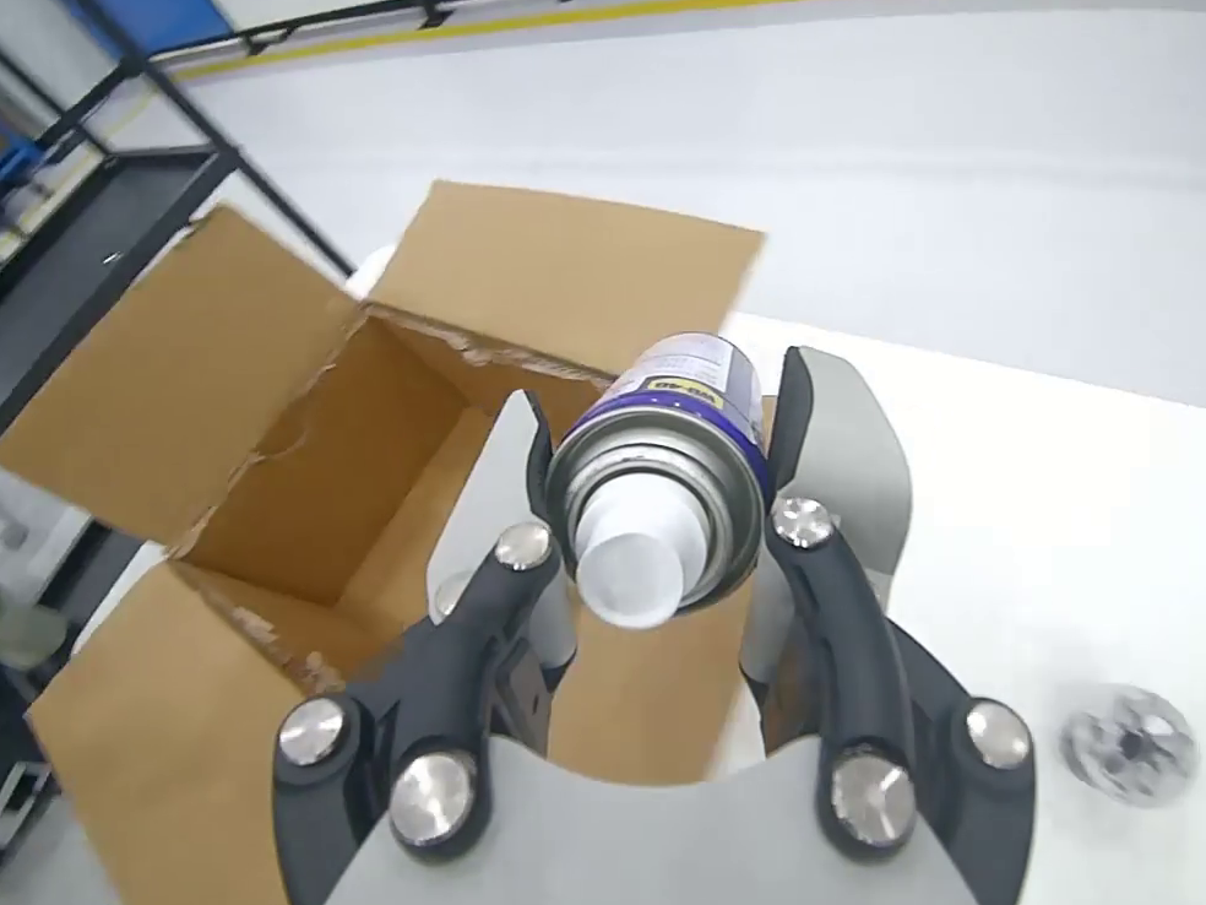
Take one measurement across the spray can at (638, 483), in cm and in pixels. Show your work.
Real size ≈ 3.8 cm
Edges: (546, 492), (767, 472)
Apparent size = √((767 - 546)² + (492 - 472)²) = 222 px
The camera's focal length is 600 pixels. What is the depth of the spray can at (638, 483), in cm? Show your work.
Depth = focal length · real size / apparent size = 600 · 3.8 / 222 = 10.3 cm
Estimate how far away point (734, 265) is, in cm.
36.5
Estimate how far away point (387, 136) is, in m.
2.109
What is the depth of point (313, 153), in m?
2.172
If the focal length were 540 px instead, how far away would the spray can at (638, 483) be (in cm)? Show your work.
Depth = focal length · real size / apparent size = 540 · 3.8 / 222 = 9.2 cm
